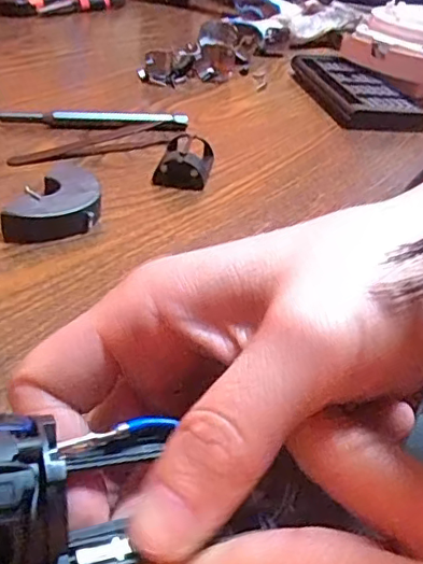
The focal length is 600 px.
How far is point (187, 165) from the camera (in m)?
0.351
